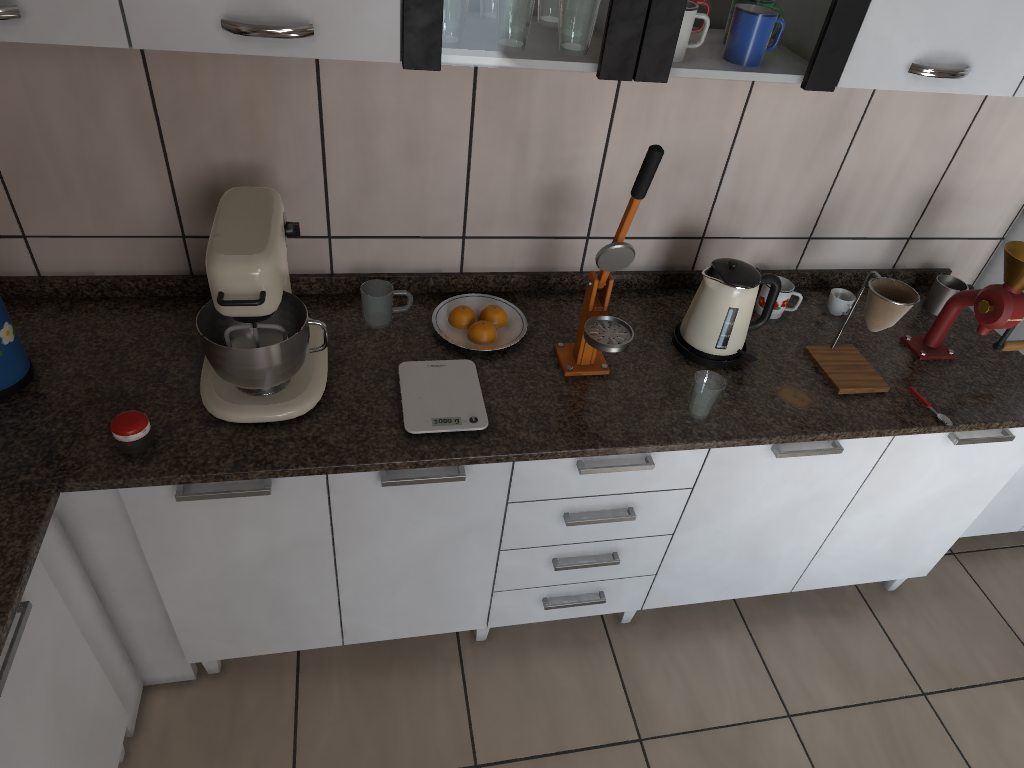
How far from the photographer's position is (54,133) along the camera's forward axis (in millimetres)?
1382

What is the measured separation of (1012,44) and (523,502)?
4.290 feet

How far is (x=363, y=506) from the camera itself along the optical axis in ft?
4.805

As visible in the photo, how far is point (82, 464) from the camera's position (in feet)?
4.098

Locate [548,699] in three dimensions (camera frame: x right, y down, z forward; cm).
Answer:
(9.9, 85.8, 189.2)

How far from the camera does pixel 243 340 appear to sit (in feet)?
4.695

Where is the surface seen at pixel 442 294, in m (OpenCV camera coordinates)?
(-0.177, -0.229, 1.777)

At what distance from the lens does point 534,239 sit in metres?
1.752

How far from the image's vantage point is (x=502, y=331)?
5.500ft

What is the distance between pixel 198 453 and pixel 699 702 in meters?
1.481

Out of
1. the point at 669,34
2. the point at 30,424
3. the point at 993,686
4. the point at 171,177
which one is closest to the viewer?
the point at 669,34

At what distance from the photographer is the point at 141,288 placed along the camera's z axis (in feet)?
5.313

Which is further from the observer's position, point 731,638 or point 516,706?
point 731,638

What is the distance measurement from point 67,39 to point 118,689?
1389 mm

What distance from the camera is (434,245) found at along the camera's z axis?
5.608ft

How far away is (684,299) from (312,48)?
1.154 metres

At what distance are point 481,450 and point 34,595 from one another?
81.7cm

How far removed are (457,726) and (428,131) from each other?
1.473 metres

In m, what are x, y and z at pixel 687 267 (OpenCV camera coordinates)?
(0.479, -0.318, 1.901)

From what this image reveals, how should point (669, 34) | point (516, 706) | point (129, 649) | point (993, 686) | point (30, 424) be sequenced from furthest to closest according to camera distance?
point (993, 686) > point (516, 706) > point (129, 649) > point (30, 424) > point (669, 34)

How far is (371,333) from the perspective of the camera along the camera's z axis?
1.625 meters

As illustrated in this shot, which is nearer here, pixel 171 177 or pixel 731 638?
pixel 171 177

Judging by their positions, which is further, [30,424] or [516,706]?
[516,706]
